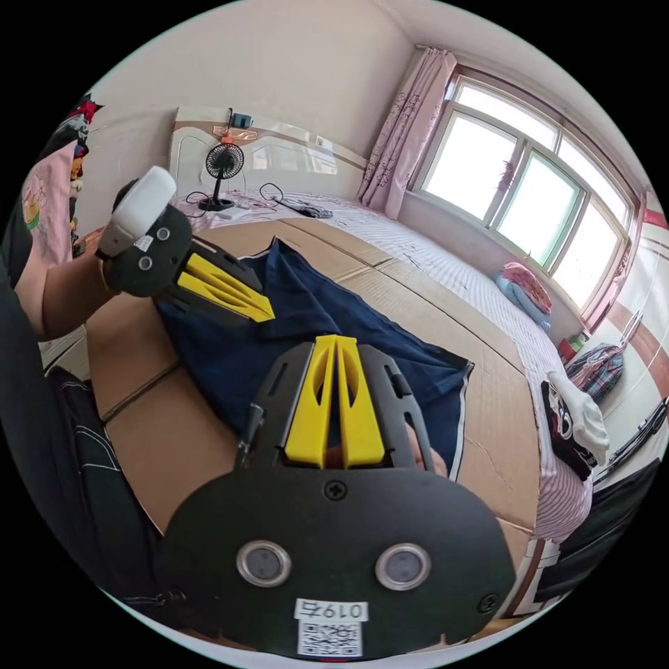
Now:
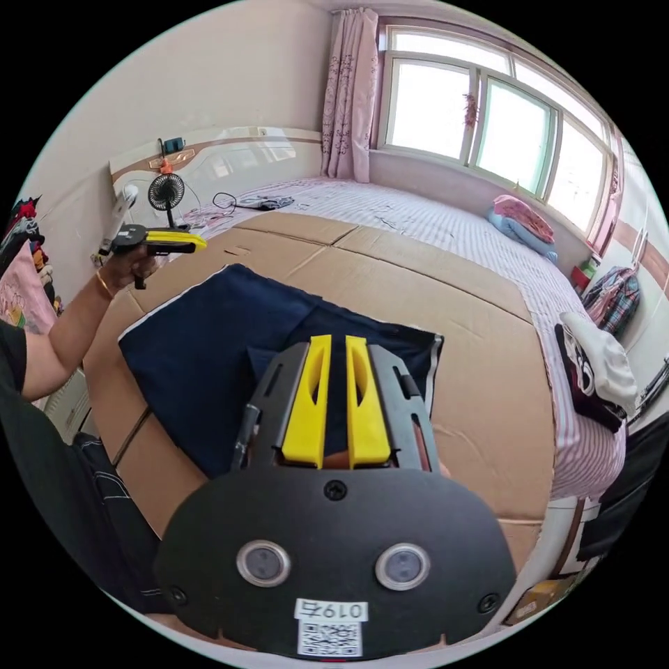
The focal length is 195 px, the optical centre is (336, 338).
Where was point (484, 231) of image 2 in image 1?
[491, 290]
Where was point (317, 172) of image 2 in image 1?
[352, 196]
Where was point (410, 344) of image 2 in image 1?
[448, 364]
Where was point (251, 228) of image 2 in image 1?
[298, 227]
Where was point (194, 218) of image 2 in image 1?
[237, 198]
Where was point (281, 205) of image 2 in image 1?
[321, 216]
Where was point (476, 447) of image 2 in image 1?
[489, 454]
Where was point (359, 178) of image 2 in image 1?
[389, 213]
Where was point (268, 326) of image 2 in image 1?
[331, 318]
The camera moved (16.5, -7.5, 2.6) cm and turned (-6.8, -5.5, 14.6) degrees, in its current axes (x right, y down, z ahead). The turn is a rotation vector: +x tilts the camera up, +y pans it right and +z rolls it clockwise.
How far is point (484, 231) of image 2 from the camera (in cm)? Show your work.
In image 1: (491, 290)
Lens distortion: too large to triangulate
Depth by eye ≈ 136.4 cm
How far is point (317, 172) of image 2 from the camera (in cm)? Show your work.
In image 1: (352, 196)
Lens distortion: too large to triangulate
Depth by eye ≈ 219.0 cm
